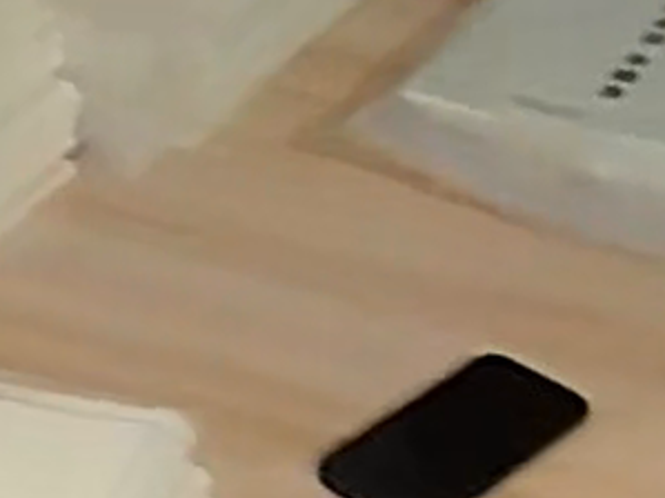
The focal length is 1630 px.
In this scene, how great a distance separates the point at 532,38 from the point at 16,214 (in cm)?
40.6

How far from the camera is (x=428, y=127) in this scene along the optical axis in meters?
1.161

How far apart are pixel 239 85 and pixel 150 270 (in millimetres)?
243

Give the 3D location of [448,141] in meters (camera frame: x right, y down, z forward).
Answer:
(0.080, -0.076, 1.146)

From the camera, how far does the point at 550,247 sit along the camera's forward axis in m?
1.067

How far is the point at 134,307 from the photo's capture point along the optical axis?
1029 millimetres

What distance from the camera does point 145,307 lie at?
1032 millimetres

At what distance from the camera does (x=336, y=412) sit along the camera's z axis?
0.931 m

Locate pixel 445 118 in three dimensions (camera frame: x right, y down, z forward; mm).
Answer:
(80, -92, 1163)

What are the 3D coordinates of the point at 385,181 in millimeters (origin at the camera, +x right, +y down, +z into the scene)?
(37, -47, 1132)

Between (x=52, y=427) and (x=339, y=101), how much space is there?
556 mm

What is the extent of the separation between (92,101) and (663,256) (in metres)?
0.411

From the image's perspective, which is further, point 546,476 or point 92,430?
point 546,476

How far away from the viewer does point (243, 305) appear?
102.7 centimetres

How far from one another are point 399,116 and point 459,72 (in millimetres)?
67

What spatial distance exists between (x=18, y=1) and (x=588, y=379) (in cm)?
45.0

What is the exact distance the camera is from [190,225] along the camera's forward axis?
3.680 feet

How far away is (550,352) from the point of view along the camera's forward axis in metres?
0.980

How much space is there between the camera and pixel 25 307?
1024 mm
